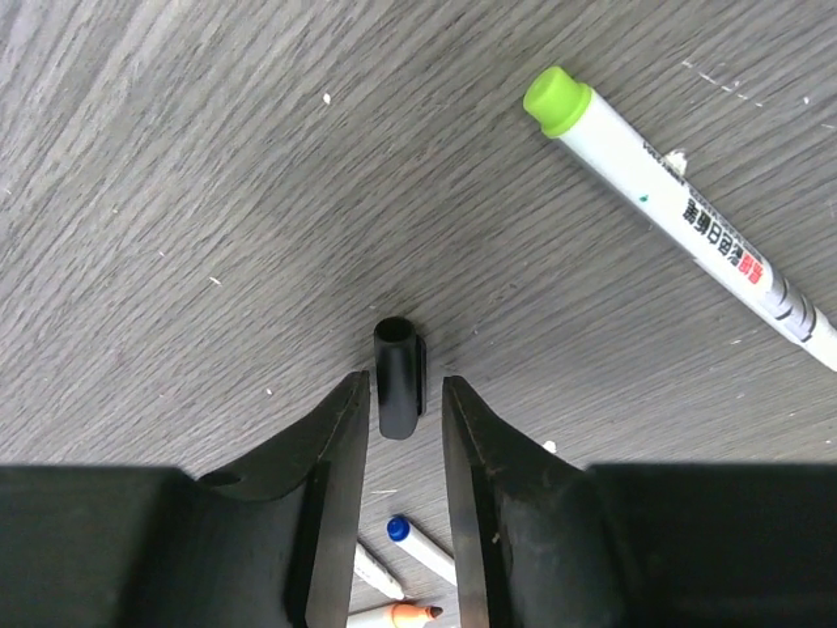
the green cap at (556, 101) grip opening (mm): 10
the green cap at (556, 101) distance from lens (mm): 90
